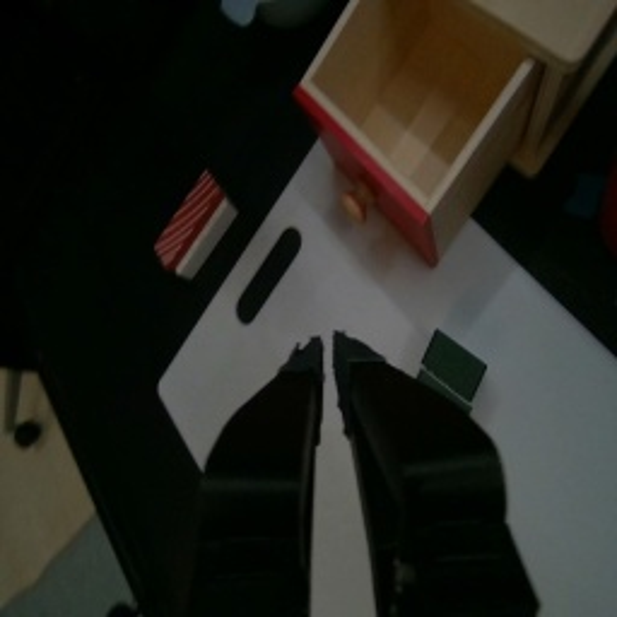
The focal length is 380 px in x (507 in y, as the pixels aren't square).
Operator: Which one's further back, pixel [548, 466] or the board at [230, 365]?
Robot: board at [230, 365]
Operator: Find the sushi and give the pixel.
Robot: Sushi not found
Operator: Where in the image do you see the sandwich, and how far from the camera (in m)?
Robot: Sandwich not visible
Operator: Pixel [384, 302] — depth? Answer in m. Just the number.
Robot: 0.315
